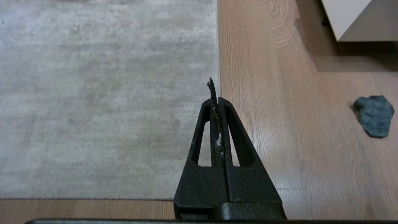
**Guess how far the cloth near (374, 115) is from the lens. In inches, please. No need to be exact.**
29 in.

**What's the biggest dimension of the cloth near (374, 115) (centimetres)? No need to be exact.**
16 cm.

